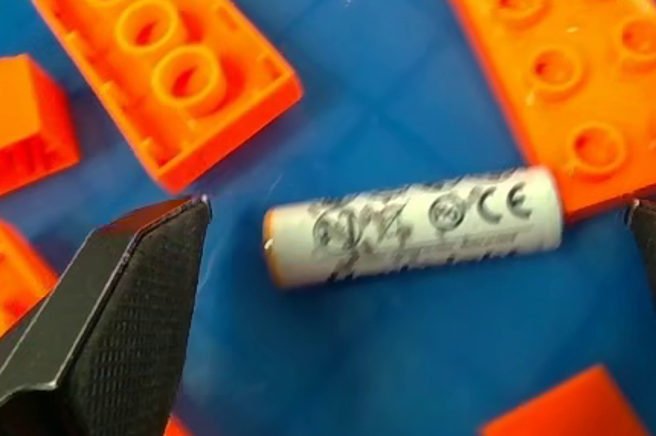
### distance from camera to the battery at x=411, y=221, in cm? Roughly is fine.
Around 10cm.

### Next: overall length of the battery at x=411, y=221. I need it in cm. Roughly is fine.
Around 5cm long.

